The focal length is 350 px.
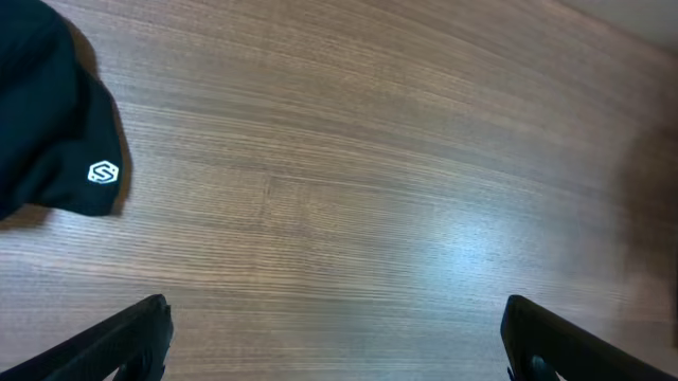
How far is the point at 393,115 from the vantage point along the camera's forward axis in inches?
13.60

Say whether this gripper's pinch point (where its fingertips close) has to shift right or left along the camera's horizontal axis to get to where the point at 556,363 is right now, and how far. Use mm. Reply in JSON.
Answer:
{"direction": "right", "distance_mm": 47}

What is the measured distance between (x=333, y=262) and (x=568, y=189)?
310mm

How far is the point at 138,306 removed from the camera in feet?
0.273

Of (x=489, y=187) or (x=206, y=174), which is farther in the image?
(x=489, y=187)

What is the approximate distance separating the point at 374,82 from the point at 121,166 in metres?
0.234

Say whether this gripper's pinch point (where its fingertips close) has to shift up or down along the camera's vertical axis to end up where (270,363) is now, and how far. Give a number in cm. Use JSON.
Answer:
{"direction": "down", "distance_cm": 11.6}

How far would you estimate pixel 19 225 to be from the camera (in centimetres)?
24.6

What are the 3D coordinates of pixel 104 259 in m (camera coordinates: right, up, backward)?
(-0.181, -0.053, -0.262)

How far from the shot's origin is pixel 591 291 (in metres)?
0.424

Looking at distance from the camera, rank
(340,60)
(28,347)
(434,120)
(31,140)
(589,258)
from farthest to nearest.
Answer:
(589,258)
(434,120)
(340,60)
(28,347)
(31,140)

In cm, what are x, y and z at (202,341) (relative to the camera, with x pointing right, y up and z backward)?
(-11.3, -12.4, -28.1)

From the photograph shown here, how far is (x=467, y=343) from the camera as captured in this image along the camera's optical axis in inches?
14.27

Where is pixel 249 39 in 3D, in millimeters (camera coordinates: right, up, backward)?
(-80, 135, -303)

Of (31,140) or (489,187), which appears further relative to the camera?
(489,187)

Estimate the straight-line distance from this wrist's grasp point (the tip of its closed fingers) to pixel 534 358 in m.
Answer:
0.050

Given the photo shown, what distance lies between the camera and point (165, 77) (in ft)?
0.922

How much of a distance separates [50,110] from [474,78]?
382mm

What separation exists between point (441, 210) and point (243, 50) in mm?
246

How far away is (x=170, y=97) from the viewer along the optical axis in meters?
0.281

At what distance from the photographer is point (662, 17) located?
1.386 feet

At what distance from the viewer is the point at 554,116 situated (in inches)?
16.35

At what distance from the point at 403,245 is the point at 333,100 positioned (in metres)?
0.157

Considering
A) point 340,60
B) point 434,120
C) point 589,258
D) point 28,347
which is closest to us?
point 28,347

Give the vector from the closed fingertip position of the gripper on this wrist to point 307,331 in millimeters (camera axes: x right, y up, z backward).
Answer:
(-28, -93, -214)

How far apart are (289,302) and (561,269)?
328 mm

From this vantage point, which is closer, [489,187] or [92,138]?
[92,138]
